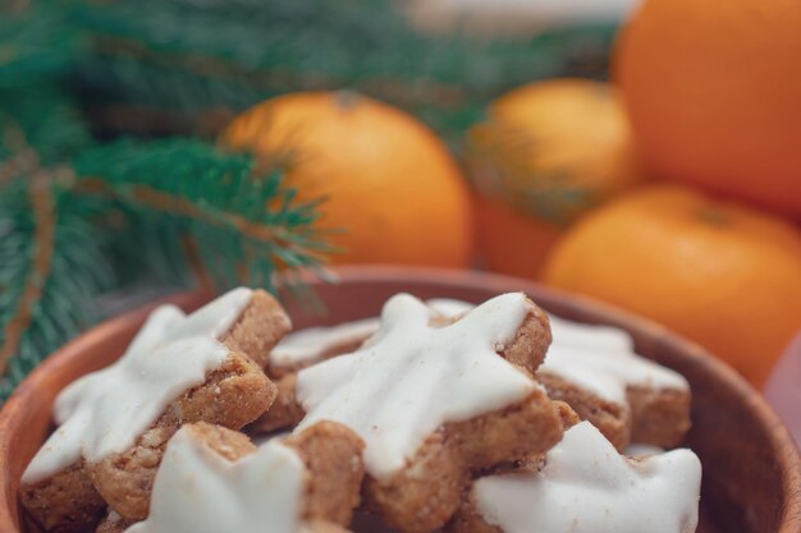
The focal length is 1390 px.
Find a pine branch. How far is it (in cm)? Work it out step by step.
Position in the image: (198, 214)
Edges: (76, 170), (324, 254)
Size in the image = √((324 - 76)² + (254 - 170)²) = 262 px
True size ≈ 6.5 cm
Depth = focal length · true size / size in the image = 1390 · 6.5 / 262 = 34.5 cm
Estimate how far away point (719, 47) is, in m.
0.357
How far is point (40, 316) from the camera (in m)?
0.325
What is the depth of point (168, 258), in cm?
36.8
